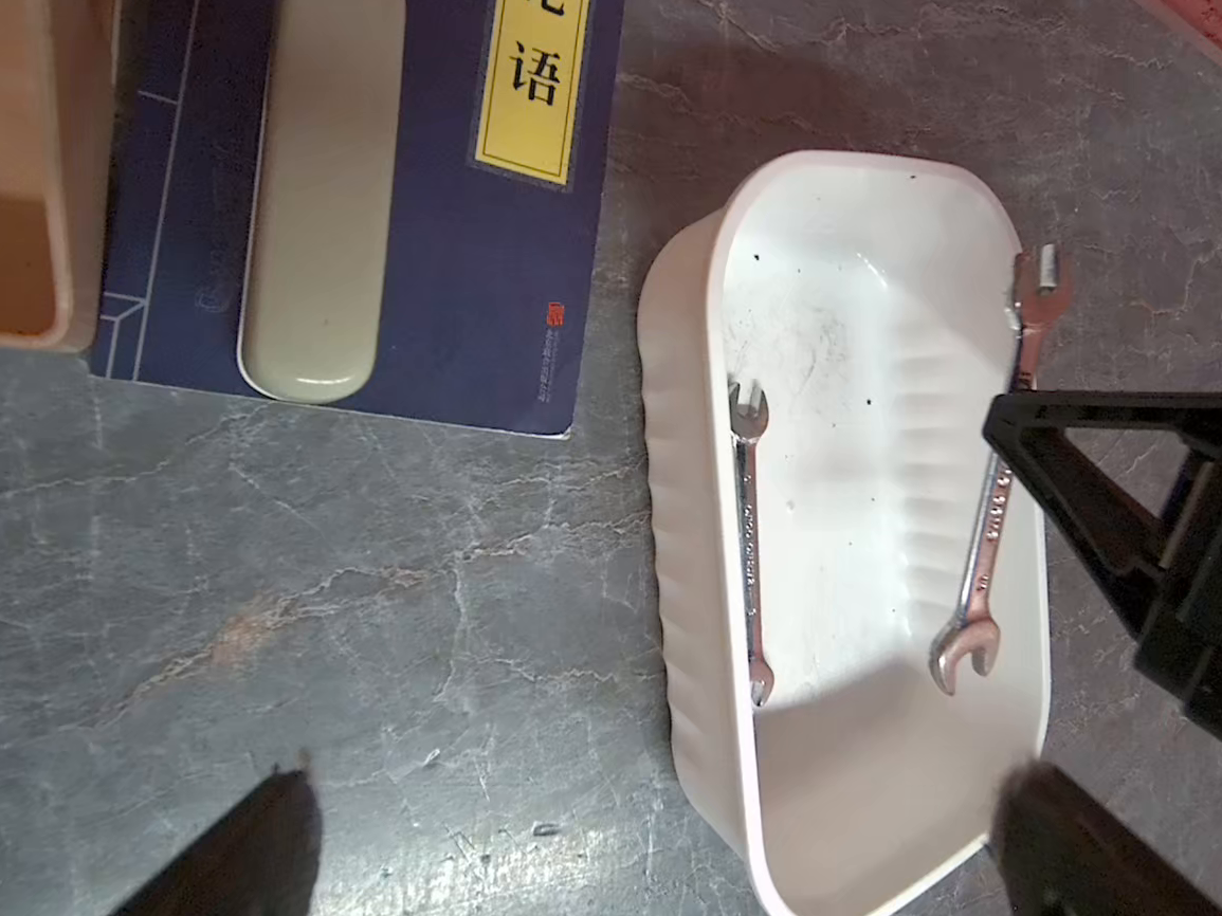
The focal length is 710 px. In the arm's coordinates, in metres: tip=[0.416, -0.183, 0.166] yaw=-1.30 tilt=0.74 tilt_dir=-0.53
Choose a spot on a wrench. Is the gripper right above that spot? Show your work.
Wrench: pixel (988, 527)
Spot straight below the gripper: (395, 581)
Offset right in the image: about 0.198 m
Offset up in the image: about 0.007 m
Image right, in the arm's axes = (cos(yaw), sin(yaw)) = (cos(-1.30), sin(-1.30)) = (0.267, -0.964)
Image up, in the arm's axes = (-sin(yaw), cos(yaw)) = (0.964, 0.267)
Move = offset right * image right + offset up * image up = 0.198 * (0.267, -0.964) + 0.007 * (0.964, 0.267) = (0.060, -0.189) m
Goal = tip + move = (0.416, -0.183) + (0.060, -0.189) = (0.476, -0.372) m
Length of the move = sqrt(0.060^2 + (-0.189)^2) = 0.198 m
Lined up (within 0.02 m)? 0.198 >= 0.02, so no
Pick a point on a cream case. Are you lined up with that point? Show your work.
Cream case: pixel (322, 164)
Spot straight below the gripper: (395, 581)
Offset right in the image: about -0.028 m
Offset up in the image: about 0.104 m
Image right, in the arm's axes = (cos(yaw), sin(yaw)) = (cos(-1.30), sin(-1.30)) = (0.267, -0.964)
Image up, in the arm's axes = (-sin(yaw), cos(yaw)) = (0.964, 0.267)
Move = offset right * image right + offset up * image up = -0.028 * (0.267, -0.964) + 0.104 * (0.964, 0.267) = (0.093, 0.055) m
Goal = tip + move = (0.416, -0.183) + (0.093, 0.055) = (0.509, -0.128) m
Length of the move = sqrt(0.093^2 + 0.055^2) = 0.108 m
Lined up (within 0.02 m)? 0.108 >= 0.02, so no
